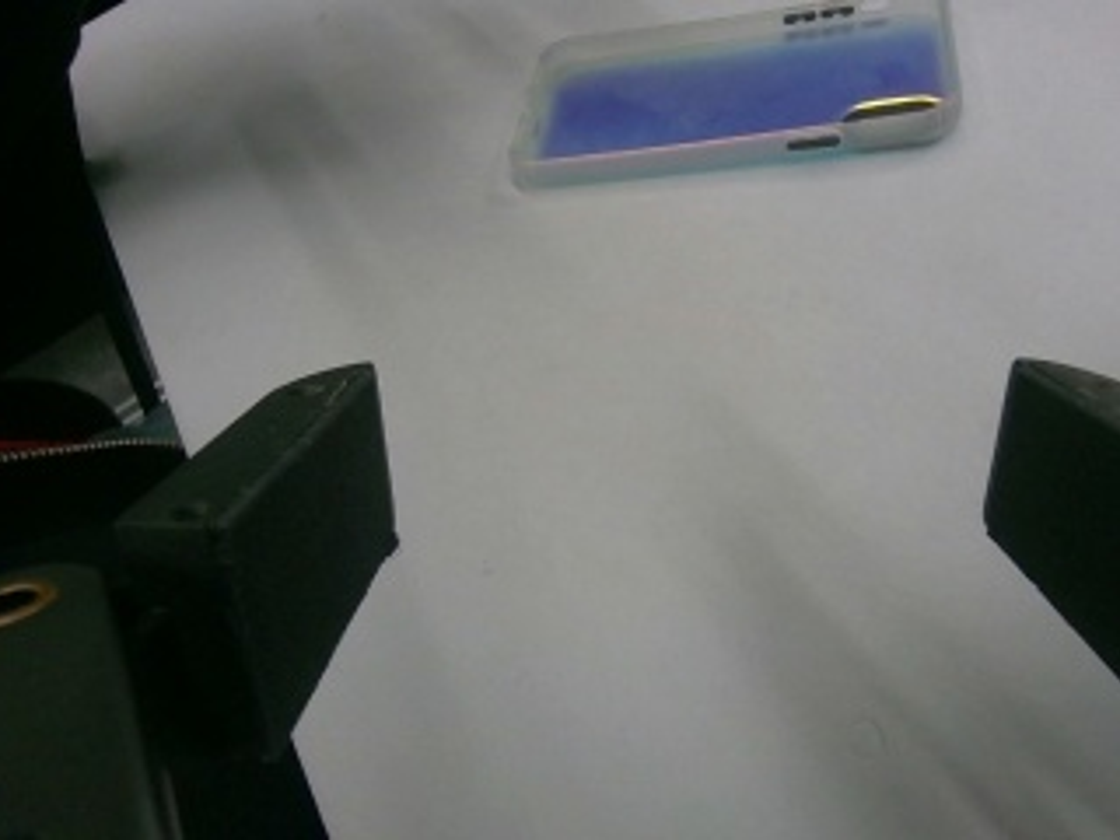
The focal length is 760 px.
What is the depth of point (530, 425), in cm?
20.6
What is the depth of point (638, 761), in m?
0.152
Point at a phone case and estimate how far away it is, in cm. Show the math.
Position in the image: (820, 78)
Edges: (527, 113), (955, 65)
Span in the image = √((955 − 527)² + (113 − 65)²) = 431 px
Actual span ≈ 15.2 cm
Distance = focal length × actual span ÷ span in the image = 760 × 15.2 ÷ 431 = 26.8 cm
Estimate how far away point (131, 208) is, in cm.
32.4
